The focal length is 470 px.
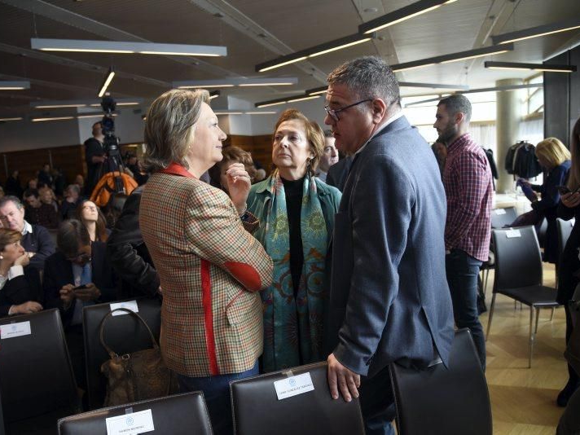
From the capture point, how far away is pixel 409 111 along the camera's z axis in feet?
56.3

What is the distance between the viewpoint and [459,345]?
1.55 meters

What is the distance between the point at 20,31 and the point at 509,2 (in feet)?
22.2

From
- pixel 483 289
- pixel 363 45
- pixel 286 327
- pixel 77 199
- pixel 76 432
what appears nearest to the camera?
pixel 76 432

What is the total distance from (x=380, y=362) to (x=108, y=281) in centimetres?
173

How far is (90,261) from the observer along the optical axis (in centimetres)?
264

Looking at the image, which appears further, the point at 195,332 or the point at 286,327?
the point at 286,327

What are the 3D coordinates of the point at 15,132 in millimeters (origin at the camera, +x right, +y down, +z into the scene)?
(-9956, -3091, 16727)

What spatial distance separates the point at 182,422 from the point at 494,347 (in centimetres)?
299

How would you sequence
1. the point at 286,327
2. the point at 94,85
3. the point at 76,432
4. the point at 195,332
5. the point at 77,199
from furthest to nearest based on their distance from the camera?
1. the point at 94,85
2. the point at 77,199
3. the point at 286,327
4. the point at 195,332
5. the point at 76,432

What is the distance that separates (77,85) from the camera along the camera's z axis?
10833 millimetres

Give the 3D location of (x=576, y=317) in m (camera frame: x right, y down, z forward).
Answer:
(1.04, 0.36, 1.72)

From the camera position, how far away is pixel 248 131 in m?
17.0

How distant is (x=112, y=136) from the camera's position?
5230 millimetres

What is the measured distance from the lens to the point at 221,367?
1.38m

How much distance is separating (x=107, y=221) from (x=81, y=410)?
1.91 m

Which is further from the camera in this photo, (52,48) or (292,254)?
(52,48)

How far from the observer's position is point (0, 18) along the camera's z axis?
5704mm

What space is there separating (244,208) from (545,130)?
10660 millimetres

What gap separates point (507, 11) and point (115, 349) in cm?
747

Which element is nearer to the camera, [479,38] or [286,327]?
[286,327]

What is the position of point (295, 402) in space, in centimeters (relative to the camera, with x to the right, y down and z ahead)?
(1, 53, 134)

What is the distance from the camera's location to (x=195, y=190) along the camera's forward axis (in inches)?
51.1
